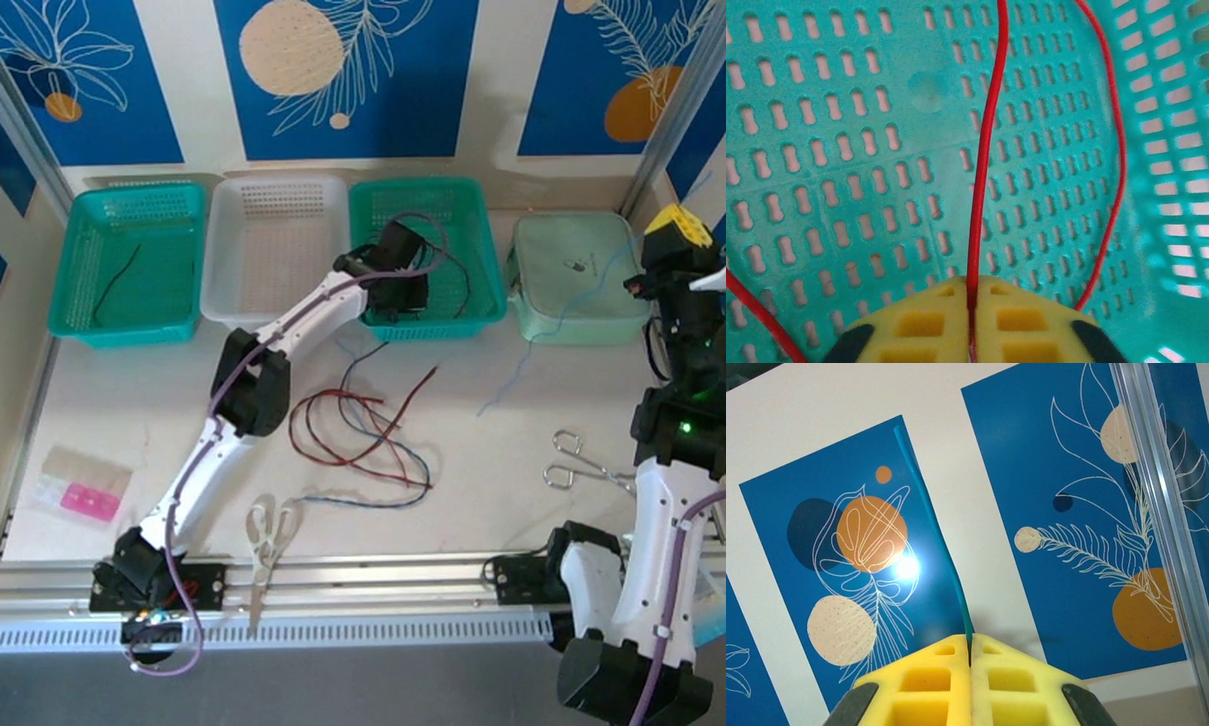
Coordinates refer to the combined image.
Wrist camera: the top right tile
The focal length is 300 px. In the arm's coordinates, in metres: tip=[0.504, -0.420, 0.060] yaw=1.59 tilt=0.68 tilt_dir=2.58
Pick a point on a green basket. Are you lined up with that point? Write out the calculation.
Green basket: at (839, 151)
Where the gripper would land if lowered vertically: (944, 274)
Error right in the picture ≈ -0.041 m
Error up in the picture ≈ 0.048 m
Picture right, in the arm's axes = (cos(yaw), sin(yaw)) = (cos(1.59), sin(1.59)) = (-0.019, 1.000)
Picture up, in the arm's axes = (-sin(yaw), cos(yaw)) = (-1.000, -0.019)
Move = error right × picture right + error up × picture up = -0.041 × (-0.019, 1.000) + 0.048 × (-1.000, -0.019) = (-0.047, -0.042) m
New position = tip + move = (0.504, -0.420) + (-0.047, -0.042) = (0.457, -0.462) m
Length of the move = √((-0.047)² + (-0.042)²) = 0.063 m
Lined up (within 0.02 m)? 0.063 ≥ 0.02, so no
